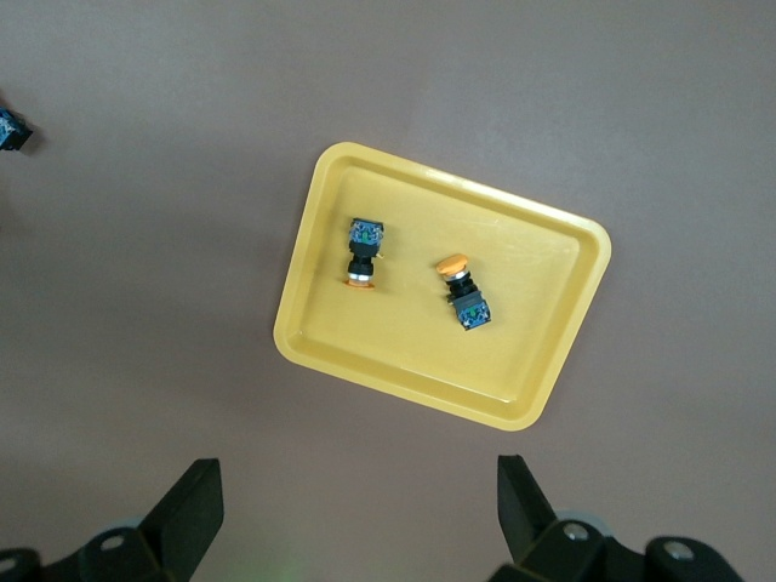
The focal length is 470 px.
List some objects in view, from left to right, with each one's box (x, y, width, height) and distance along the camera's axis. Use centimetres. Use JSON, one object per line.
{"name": "yellow tray", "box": [274, 143, 337, 287], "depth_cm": 53.7}
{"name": "small black plastic part", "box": [348, 256, 27, 20], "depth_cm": 52.3}
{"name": "small black plastic part", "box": [445, 272, 33, 30], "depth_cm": 52.2}

